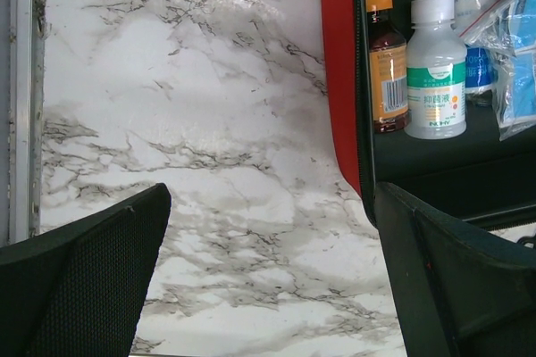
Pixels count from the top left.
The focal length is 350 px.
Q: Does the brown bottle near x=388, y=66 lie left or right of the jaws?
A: right
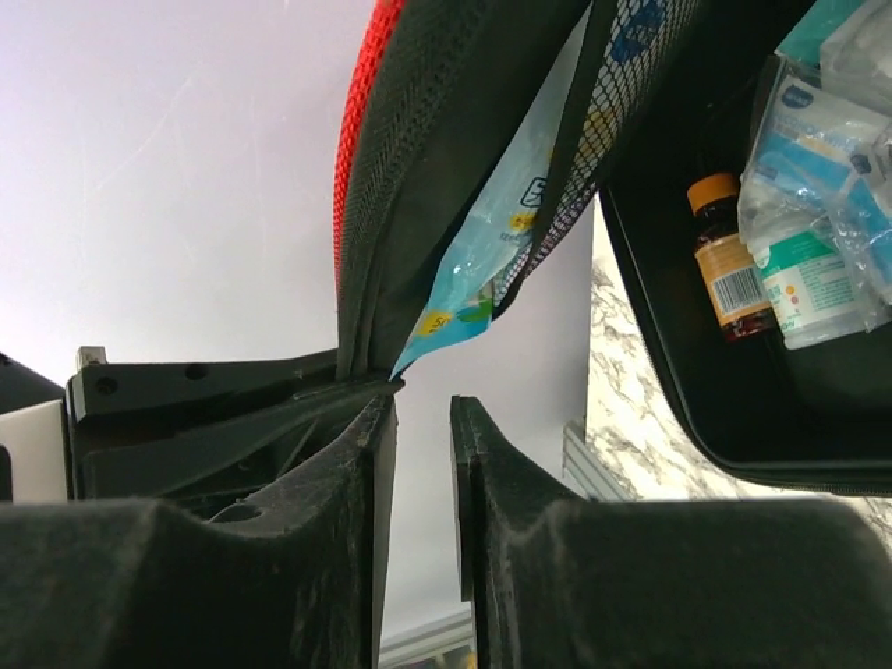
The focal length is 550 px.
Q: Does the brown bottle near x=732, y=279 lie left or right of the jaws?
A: right
